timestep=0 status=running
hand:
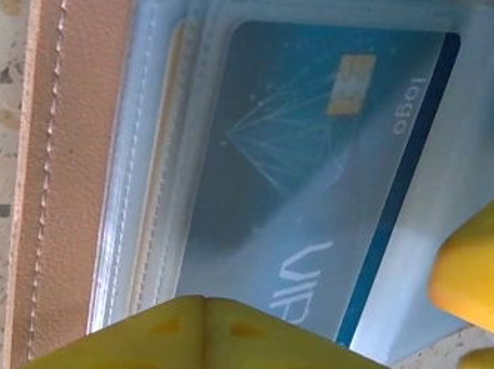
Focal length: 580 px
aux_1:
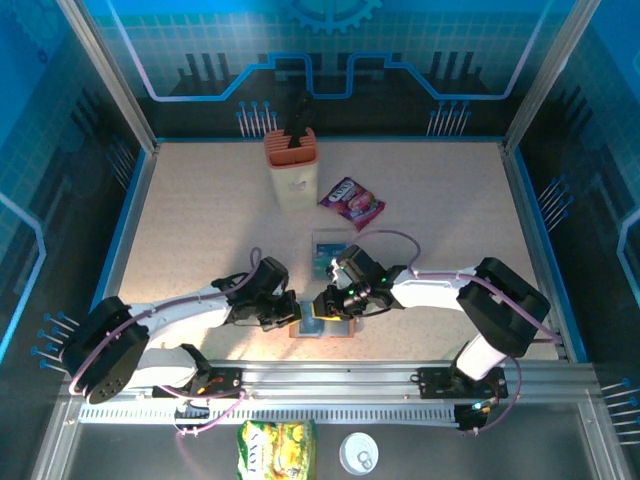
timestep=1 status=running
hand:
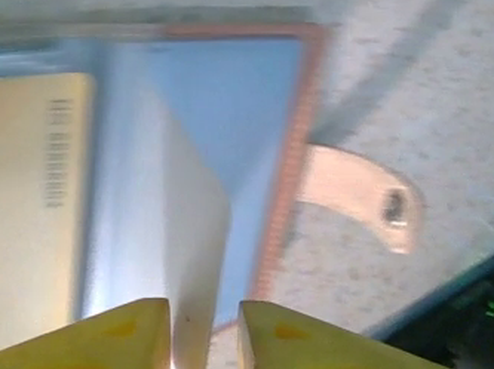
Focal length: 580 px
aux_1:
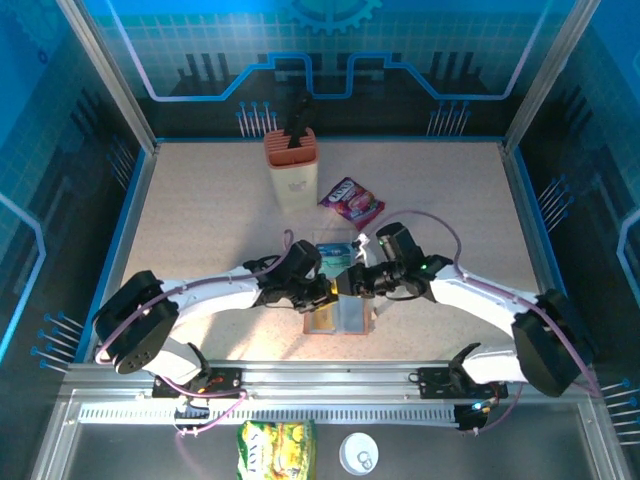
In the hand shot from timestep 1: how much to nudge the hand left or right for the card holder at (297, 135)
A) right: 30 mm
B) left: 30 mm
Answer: A
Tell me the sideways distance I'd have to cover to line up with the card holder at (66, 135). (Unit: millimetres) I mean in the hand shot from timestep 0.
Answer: Left: 20 mm.
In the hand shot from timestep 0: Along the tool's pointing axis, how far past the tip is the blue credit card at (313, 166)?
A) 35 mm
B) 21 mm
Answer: B
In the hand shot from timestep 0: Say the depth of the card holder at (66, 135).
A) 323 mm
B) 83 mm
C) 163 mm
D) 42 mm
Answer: B
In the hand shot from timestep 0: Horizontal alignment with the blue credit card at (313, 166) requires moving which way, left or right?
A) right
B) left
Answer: A
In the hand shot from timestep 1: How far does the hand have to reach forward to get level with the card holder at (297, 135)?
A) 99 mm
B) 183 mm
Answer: A
